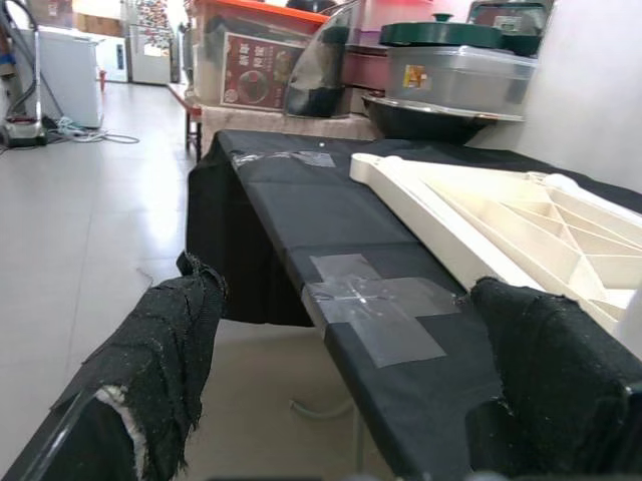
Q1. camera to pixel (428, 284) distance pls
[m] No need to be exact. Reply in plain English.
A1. The depth of pixel (428, 284) is 0.38 m.

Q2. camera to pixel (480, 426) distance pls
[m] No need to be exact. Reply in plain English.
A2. The depth of pixel (480, 426) is 0.09 m.

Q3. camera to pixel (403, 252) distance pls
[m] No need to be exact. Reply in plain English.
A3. The depth of pixel (403, 252) is 0.43 m.

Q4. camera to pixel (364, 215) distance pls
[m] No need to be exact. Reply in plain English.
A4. The depth of pixel (364, 215) is 0.51 m.

